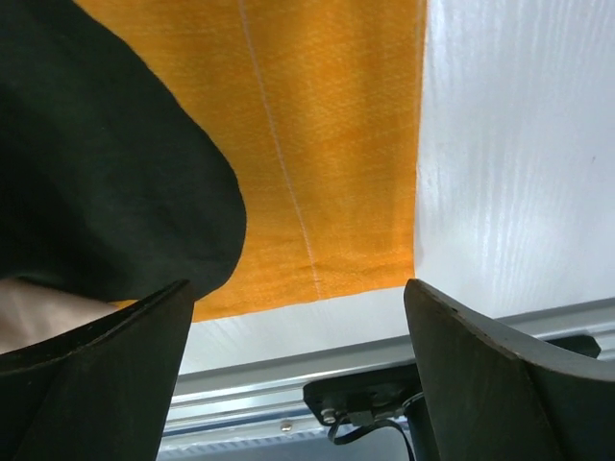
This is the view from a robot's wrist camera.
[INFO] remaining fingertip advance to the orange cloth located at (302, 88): 0.024 m
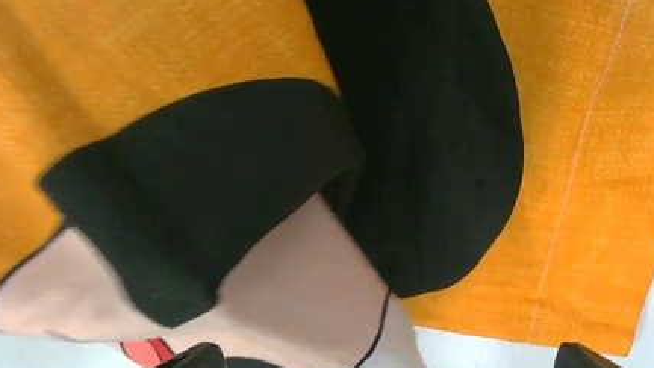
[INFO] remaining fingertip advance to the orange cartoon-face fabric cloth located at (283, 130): 0.051 m
